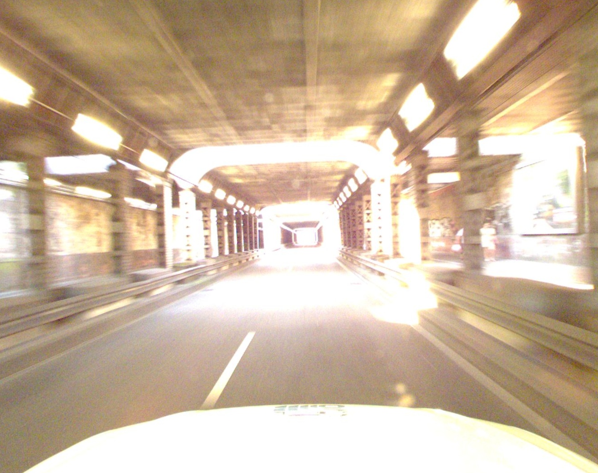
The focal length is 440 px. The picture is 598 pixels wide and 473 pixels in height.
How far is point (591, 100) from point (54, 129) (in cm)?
877

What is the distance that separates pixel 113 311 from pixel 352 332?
5.42 m

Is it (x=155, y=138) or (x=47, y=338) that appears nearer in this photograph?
(x=47, y=338)

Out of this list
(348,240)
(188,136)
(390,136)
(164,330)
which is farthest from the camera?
(348,240)

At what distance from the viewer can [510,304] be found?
521cm

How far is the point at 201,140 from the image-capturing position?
536 inches

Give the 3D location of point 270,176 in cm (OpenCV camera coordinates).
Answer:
(-147, -302, 2234)

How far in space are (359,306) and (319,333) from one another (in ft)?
9.33

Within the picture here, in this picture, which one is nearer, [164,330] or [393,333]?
[393,333]

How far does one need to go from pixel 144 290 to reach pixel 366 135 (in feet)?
26.6

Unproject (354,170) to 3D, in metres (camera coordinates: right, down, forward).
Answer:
(2.59, -3.09, 20.83)

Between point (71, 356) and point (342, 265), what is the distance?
18652mm

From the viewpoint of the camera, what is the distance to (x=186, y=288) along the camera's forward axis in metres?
14.0

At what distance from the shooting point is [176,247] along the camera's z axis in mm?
36445

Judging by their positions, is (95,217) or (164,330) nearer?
(164,330)

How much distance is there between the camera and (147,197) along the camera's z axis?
2848 cm

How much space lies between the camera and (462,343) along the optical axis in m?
5.78

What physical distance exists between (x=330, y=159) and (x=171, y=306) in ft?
31.5

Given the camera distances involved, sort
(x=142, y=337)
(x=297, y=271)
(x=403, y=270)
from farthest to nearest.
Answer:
(x=297, y=271), (x=403, y=270), (x=142, y=337)

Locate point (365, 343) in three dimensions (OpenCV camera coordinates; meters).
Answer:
(0.97, 1.56, 6.46)

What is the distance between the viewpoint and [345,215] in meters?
31.1

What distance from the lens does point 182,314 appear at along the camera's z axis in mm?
9893

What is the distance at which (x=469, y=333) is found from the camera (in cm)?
600
